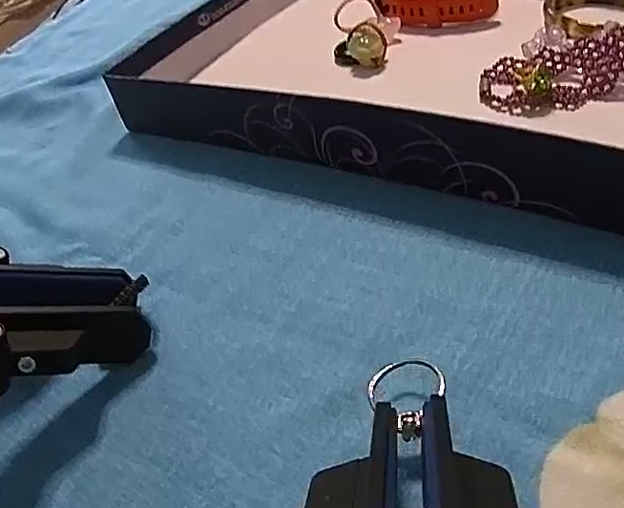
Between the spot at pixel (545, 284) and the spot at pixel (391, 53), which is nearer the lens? spot at pixel (545, 284)
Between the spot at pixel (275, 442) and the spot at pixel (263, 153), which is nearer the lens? spot at pixel (275, 442)
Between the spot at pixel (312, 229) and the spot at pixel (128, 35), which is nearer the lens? spot at pixel (312, 229)
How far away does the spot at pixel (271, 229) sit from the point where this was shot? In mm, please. 199
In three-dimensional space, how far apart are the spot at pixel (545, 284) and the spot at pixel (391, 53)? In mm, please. 157
